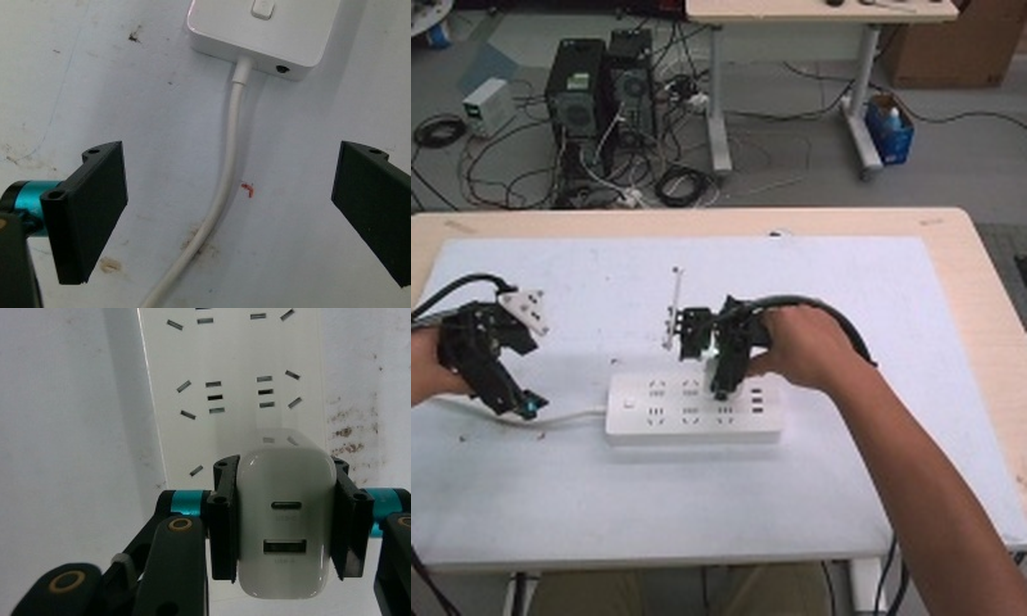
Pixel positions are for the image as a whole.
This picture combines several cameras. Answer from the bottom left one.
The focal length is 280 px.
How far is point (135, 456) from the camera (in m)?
0.166
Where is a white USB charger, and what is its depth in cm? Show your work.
Position in the image: (287, 522)
Edges: (240, 522), (330, 522)
Size in the image = 330 - 240 = 90 px
True size: about 2.8 cm
Depth = focal length * true size / size in the image = 280 * 2.8 / 90 = 8.7 cm
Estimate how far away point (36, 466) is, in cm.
16.2
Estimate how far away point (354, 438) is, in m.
0.178
